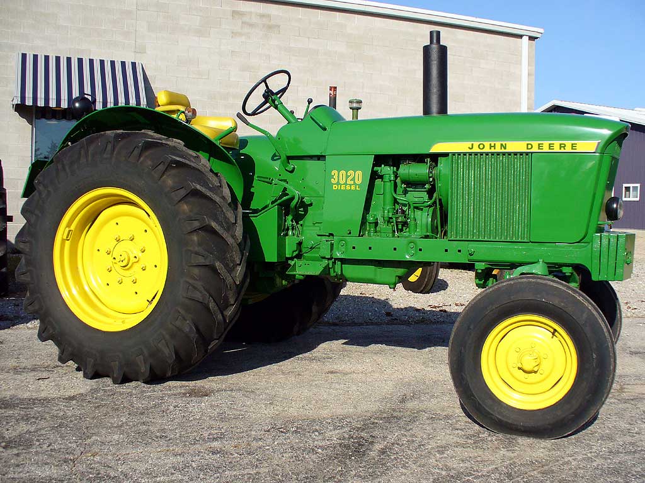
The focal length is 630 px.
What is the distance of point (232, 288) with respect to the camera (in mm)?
3949

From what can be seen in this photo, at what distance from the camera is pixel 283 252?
14.9 feet

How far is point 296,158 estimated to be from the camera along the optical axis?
4773mm

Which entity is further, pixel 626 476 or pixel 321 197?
pixel 321 197

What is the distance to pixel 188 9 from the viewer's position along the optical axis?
39.4 ft

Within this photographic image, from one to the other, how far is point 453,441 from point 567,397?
2.10 feet

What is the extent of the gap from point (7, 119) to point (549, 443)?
10.6 meters

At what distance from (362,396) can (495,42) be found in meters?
12.3

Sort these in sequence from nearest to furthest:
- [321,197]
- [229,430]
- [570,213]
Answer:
1. [229,430]
2. [570,213]
3. [321,197]

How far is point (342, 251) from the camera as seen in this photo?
447 centimetres

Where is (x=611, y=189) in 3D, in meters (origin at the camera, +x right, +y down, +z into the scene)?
(1.97, -0.35, 4.30)

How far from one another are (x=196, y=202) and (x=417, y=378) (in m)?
1.96

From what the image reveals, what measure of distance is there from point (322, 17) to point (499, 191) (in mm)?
9811

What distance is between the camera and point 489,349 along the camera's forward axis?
3.50 metres

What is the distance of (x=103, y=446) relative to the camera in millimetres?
3066

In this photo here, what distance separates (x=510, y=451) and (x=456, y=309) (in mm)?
4631

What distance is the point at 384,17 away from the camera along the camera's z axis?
43.8 feet

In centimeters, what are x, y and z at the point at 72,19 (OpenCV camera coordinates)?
(-449, -399, 1136)

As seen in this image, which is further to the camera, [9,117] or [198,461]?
[9,117]

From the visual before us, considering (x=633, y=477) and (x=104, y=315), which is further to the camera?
(x=104, y=315)

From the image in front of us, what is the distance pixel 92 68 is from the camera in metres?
11.1

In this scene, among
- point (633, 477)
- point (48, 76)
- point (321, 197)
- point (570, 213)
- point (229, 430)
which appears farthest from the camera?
point (48, 76)

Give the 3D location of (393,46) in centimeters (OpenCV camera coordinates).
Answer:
(152, -416, 1345)
